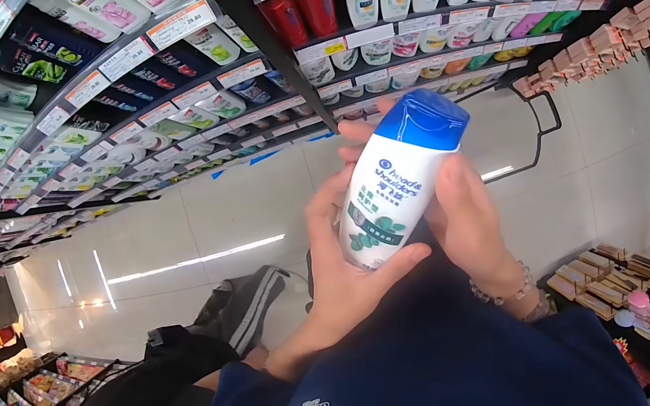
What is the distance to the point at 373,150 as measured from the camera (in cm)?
19.7

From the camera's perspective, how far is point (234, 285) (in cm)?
166.6

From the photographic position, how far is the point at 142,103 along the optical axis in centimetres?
52.2

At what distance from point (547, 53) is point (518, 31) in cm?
31.1

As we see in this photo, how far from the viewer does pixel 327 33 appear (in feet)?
1.65

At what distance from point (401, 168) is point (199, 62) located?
0.47 metres

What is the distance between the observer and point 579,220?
1370 millimetres

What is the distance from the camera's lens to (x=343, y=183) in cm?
23.3

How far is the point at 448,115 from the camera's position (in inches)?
6.39

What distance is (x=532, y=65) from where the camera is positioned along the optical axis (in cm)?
93.5

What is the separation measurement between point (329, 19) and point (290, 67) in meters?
0.14

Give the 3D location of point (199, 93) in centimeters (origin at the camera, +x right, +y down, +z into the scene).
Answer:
(-25.8, -21.6, 55.5)

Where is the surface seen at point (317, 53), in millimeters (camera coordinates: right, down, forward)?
(-20, -288, 541)

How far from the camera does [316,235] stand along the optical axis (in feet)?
0.80

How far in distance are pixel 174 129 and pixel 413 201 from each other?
0.77 m

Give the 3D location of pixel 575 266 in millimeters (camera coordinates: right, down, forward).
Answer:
(1311, 370, 1195)
